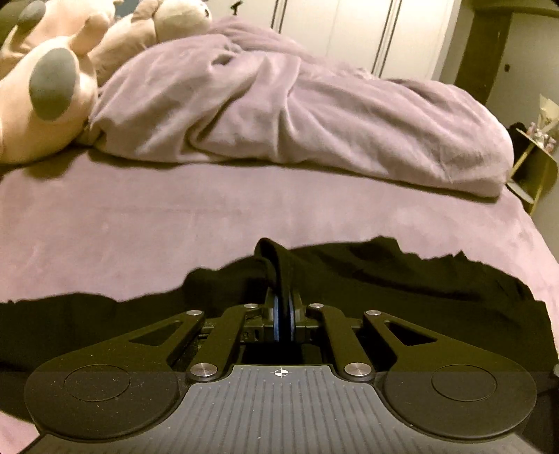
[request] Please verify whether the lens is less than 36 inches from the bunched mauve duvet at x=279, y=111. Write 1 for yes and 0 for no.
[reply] 1
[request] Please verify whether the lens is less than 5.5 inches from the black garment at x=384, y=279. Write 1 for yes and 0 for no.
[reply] 0
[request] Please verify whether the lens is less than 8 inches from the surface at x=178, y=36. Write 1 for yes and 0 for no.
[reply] 0
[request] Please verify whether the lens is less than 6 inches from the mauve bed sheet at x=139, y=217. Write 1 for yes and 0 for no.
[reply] 0
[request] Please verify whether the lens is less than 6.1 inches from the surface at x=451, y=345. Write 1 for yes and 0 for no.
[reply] 1
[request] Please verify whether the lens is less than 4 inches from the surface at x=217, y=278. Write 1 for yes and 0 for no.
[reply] 0
